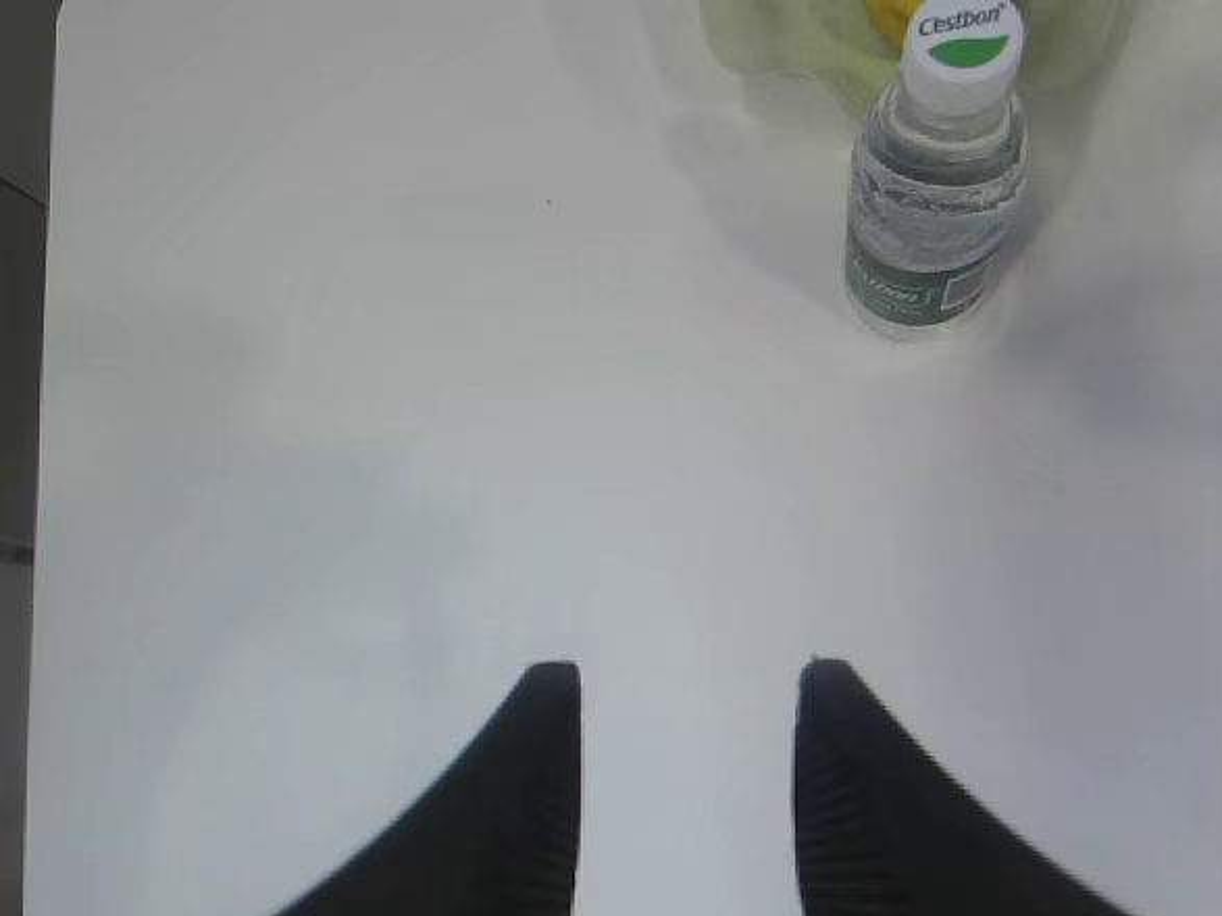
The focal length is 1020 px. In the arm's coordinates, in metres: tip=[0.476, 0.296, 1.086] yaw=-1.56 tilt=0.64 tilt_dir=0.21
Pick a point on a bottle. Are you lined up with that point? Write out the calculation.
Bottle: at (942, 146)
Where the gripper would land if it went straight down: (780, 738)
Offset right in the picture ≈ 0.056 m
Offset up in the picture ≈ 0.174 m
Picture right, in the arm's axes = (cos(yaw), sin(yaw)) = (cos(-1.56), sin(-1.56)) = (0.011, -1.000)
Picture up, in the arm's axes = (-sin(yaw), cos(yaw)) = (1.000, 0.011)
Move = offset right × picture right + offset up × picture up = 0.056 × (0.011, -1.000) + 0.174 × (1.000, 0.011) = (0.175, -0.054) m
New position = tip + move = (0.476, 0.296) + (0.175, -0.054) = (0.651, 0.242) m
Distance to move = √(0.175² + (-0.054)²) = 0.183 m
Lined up (within 0.02 m)? 0.183 ≥ 0.02, so no
